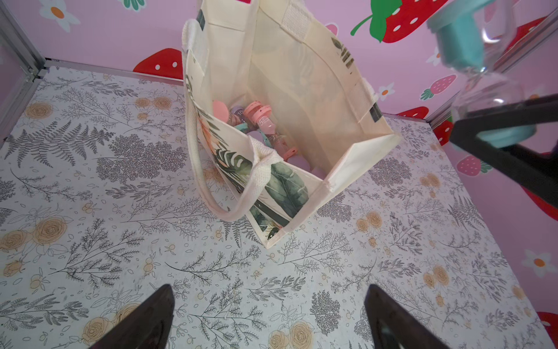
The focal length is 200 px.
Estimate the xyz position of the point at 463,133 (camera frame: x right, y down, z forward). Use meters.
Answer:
(0.137, -0.032, 0.139)

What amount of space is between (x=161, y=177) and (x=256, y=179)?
0.948ft

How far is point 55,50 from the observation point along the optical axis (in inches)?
17.24

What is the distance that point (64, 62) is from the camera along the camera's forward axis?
443 mm

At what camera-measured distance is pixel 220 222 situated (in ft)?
1.20

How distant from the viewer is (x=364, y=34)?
469mm

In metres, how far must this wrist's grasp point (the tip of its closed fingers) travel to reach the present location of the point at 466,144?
0.17

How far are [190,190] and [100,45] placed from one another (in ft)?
1.26

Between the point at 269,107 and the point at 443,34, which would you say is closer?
the point at 443,34

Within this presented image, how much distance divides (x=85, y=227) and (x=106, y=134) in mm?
177

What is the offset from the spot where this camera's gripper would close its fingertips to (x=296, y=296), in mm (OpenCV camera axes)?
(41, 140, 245)

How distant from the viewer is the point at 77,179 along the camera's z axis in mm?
341

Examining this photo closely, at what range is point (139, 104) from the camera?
43.9 cm

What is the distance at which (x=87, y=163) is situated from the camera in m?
0.36

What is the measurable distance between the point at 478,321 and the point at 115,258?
2.291ft

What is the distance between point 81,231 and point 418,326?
0.43 metres

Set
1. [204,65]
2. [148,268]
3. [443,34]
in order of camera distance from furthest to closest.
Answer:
[148,268] > [204,65] > [443,34]

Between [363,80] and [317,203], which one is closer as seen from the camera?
[317,203]

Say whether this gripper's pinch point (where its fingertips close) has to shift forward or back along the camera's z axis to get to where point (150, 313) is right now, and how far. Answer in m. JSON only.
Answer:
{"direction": "back", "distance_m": 0.020}

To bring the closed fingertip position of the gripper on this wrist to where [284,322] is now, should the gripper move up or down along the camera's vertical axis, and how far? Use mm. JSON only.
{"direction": "down", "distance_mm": 169}

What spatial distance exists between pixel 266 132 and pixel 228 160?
179mm

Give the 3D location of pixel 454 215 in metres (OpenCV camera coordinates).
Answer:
(0.485, 0.088, 0.516)

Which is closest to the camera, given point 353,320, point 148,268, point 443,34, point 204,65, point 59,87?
point 443,34

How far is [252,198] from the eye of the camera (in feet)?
0.61

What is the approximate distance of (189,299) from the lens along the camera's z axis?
304mm

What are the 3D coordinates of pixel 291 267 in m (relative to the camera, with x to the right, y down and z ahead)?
(0.035, 0.150, 0.360)

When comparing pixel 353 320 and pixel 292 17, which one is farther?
pixel 353 320
